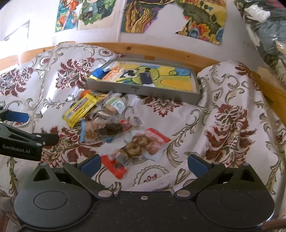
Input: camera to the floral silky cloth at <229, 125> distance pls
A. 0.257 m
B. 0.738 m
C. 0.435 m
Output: A
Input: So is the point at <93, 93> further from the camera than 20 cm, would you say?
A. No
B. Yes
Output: B
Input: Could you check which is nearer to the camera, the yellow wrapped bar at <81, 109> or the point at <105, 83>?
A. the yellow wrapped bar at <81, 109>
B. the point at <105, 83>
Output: A
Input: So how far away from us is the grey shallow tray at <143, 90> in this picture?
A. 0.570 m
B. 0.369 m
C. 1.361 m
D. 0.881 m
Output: B
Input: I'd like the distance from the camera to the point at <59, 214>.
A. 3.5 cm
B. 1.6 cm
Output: A
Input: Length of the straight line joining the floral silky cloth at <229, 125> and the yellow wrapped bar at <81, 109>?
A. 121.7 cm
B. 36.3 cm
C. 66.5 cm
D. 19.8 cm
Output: B
